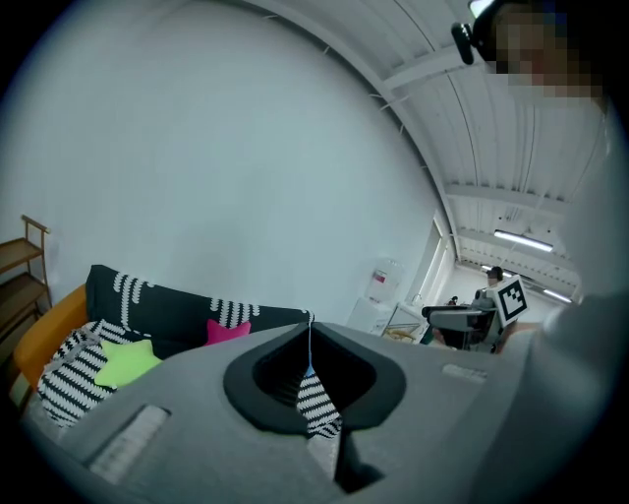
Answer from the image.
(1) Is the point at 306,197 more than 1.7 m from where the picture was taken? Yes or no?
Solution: No.
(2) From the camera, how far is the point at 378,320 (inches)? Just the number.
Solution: 52
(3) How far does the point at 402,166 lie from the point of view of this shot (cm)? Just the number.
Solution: 143
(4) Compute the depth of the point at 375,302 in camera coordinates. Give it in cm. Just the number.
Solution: 139
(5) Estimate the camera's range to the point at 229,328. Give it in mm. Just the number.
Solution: 788
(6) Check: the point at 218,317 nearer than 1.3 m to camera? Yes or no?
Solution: Yes.
